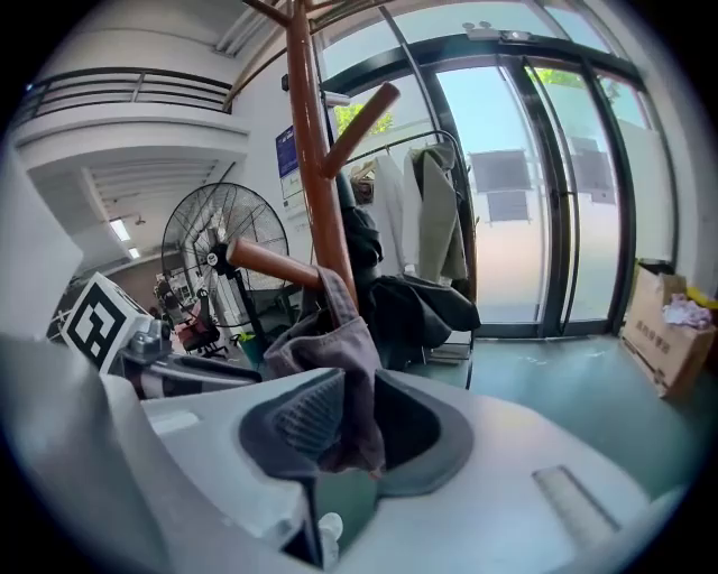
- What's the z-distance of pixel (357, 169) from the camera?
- About 94.0 centimetres from the camera.
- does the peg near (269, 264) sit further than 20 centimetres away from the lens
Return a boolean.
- False
